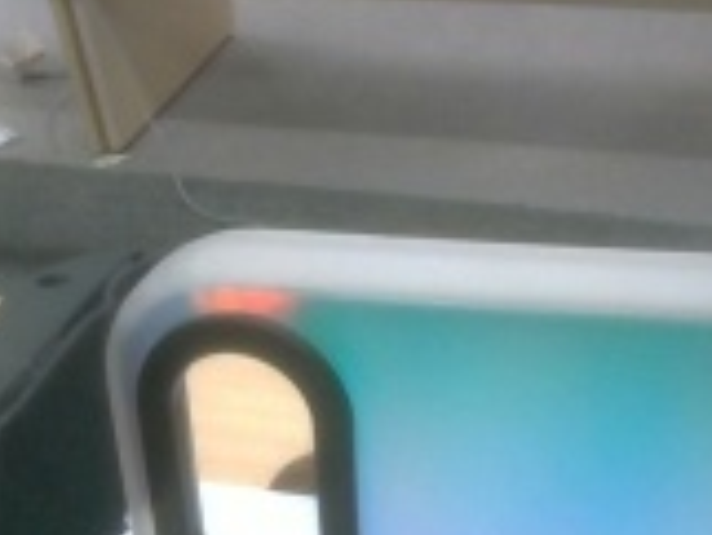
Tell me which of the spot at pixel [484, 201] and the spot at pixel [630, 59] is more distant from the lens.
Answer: The spot at pixel [630, 59]
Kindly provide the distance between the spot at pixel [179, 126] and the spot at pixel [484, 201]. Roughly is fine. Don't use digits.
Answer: Sixty-five centimetres
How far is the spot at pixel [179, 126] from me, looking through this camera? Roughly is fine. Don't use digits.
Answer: One hundred eighty-nine centimetres
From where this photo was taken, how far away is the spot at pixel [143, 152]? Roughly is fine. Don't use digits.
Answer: One hundred eighty-three centimetres
